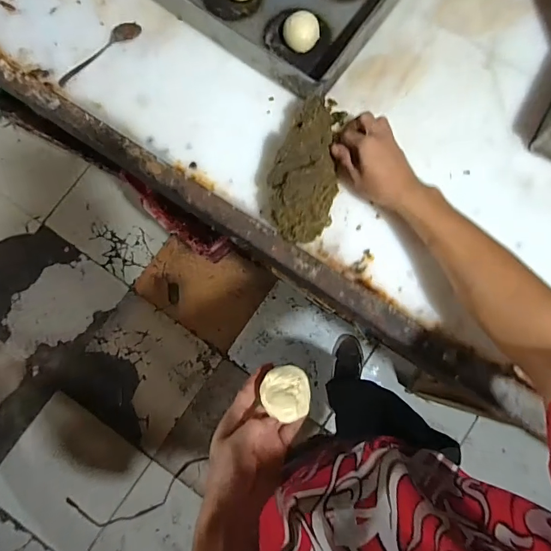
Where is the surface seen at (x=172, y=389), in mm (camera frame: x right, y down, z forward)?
(-336, 374, 1376)

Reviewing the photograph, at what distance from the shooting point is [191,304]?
1.407m

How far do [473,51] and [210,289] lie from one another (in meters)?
1.033

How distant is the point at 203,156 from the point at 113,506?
4.106 feet

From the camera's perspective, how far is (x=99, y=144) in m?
0.576

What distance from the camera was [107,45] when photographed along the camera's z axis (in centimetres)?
57.2

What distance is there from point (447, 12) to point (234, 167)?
0.370 m

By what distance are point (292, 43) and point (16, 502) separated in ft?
4.966

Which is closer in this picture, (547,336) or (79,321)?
(547,336)

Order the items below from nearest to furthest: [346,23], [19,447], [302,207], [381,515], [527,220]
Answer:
1. [381,515]
2. [302,207]
3. [527,220]
4. [346,23]
5. [19,447]

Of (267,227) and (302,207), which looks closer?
(302,207)

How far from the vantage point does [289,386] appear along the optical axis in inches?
17.19

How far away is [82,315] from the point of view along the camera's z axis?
1.409 metres

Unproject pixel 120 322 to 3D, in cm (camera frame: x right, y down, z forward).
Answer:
(-51.8, 15.6, 140.9)

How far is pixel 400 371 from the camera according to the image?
1366 millimetres

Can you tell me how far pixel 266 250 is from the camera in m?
0.546

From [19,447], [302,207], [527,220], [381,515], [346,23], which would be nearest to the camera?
[381,515]

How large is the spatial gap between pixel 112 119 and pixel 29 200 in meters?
1.082

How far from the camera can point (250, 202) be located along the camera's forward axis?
54.0cm

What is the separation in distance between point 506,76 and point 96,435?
143.1cm

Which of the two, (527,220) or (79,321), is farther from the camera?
(79,321)

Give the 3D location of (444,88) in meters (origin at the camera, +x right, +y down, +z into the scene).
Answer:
(0.228, -0.252, 0.567)

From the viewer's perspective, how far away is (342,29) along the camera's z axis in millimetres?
578
